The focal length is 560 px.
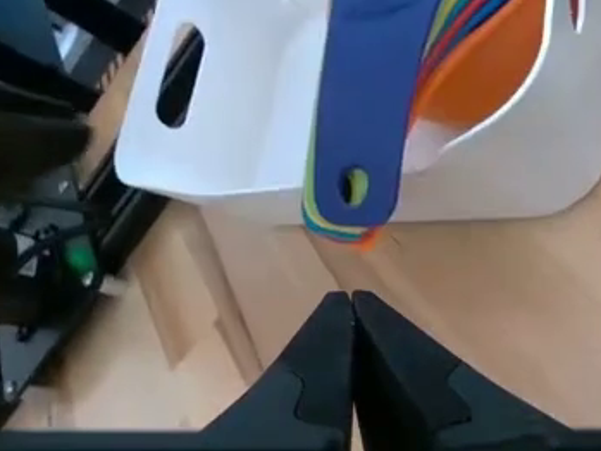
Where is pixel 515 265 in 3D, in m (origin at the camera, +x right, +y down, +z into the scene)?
(0.077, 0.014, 0.200)

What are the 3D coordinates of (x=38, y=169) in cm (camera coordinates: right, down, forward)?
(-12.0, -2.6, 25.6)

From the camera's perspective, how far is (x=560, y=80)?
15.1 centimetres

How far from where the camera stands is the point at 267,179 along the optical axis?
301 mm

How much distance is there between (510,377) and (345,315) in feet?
0.402

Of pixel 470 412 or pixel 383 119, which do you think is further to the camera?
pixel 383 119

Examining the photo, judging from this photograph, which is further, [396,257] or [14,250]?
[14,250]

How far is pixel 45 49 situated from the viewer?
0.634 metres

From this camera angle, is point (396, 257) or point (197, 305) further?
point (197, 305)

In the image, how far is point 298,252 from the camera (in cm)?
27.3

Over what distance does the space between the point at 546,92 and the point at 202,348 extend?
218mm

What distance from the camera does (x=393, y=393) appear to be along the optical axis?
0.074 m

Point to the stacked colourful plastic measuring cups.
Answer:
(446, 23)

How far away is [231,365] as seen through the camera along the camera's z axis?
0.281 meters

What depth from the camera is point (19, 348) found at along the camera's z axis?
0.388 metres

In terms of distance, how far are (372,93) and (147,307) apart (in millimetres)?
238

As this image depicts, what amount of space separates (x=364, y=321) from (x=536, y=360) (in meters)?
0.122

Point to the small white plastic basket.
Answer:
(255,93)

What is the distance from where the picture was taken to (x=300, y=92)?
1.004 feet
